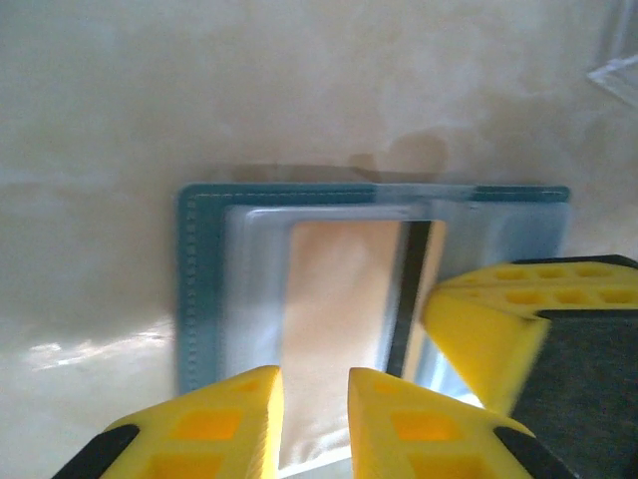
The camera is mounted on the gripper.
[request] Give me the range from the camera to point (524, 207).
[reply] 15.2 centimetres
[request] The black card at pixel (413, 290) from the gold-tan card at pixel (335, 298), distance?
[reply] 2.9 centimetres
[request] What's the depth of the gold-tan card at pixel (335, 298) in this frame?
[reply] 12.1 centimetres
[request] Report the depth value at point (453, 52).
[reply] 12.5 centimetres
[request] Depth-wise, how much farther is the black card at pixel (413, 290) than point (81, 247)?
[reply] 3.8 centimetres
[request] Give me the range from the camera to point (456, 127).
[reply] 13.5 centimetres
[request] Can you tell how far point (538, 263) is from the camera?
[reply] 14.0 centimetres
